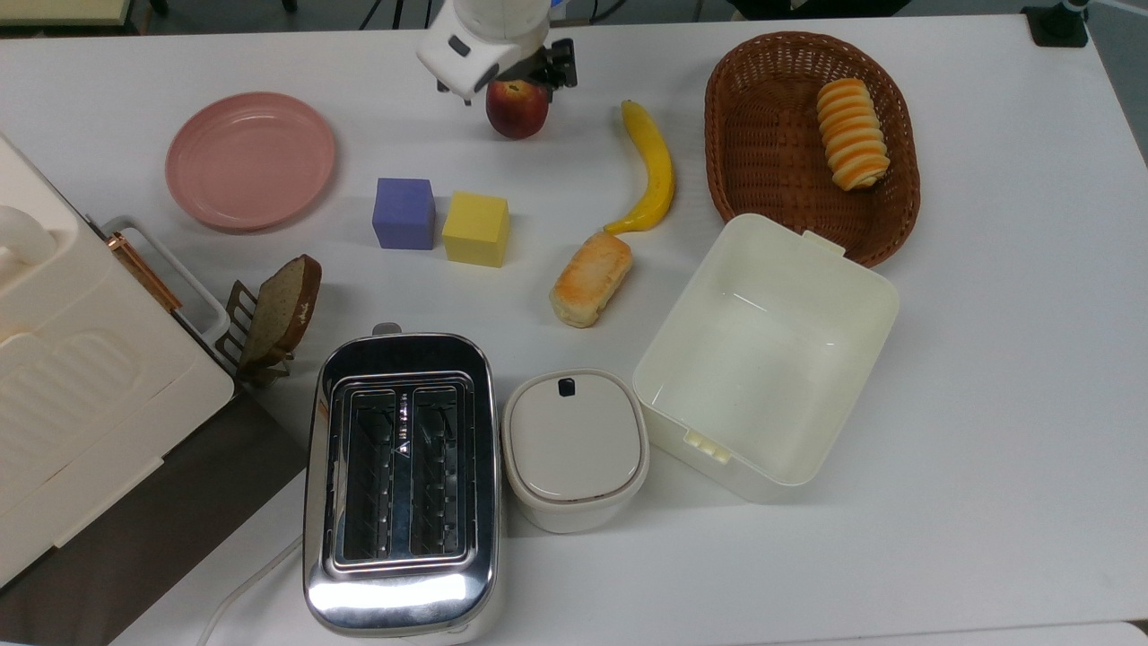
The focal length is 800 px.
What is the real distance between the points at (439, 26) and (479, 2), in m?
0.078
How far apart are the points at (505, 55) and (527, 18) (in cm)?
4.4
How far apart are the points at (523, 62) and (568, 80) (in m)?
0.101
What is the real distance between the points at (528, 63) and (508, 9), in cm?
12.4
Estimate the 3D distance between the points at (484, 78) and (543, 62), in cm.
12.1
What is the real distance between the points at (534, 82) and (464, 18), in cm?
16.3
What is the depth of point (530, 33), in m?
0.711
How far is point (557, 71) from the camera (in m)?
0.877
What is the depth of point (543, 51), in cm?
82.8
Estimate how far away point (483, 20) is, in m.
0.685
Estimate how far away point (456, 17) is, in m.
0.712
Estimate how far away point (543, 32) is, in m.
0.736
